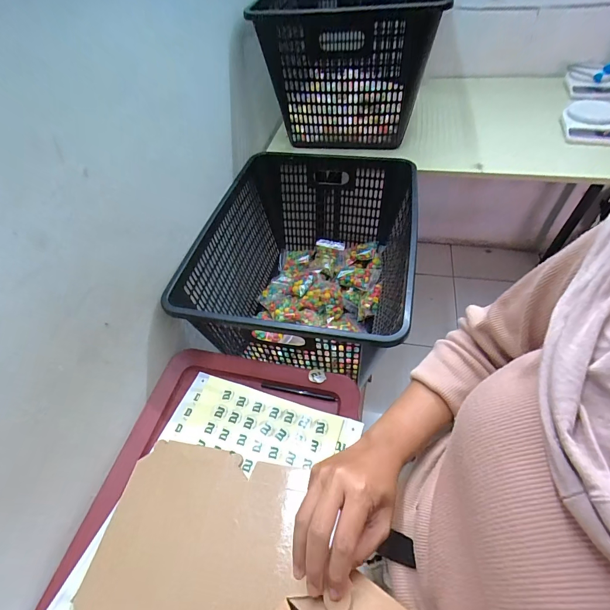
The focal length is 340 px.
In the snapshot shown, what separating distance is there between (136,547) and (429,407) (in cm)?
46.7

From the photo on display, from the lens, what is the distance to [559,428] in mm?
168

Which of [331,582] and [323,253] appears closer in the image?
[331,582]

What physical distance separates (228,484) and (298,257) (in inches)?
27.71

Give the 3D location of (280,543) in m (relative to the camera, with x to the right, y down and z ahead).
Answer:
(-0.034, 0.331, 0.476)

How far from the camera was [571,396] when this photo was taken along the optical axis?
0.573ft

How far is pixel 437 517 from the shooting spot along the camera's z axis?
254mm

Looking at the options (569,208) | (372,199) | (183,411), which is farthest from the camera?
(569,208)

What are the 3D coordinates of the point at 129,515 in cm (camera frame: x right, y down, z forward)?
(-26.4, 31.6, 51.4)

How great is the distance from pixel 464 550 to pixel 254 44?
860 mm

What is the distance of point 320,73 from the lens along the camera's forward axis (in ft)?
2.739

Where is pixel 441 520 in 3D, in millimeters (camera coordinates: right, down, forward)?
(100, 158, 251)

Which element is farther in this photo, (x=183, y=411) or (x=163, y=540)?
(x=183, y=411)

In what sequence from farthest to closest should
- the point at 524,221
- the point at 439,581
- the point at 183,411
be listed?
the point at 524,221 → the point at 183,411 → the point at 439,581

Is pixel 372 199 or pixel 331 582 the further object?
pixel 372 199

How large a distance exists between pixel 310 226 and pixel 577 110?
79.6 cm

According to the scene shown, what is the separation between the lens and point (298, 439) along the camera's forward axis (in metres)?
0.560

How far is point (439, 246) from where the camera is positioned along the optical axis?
6.176 feet

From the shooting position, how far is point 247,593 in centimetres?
45.3

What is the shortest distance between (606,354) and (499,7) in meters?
1.373

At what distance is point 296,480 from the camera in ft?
1.716

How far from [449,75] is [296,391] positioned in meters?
1.159

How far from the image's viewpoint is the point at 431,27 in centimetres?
71.2
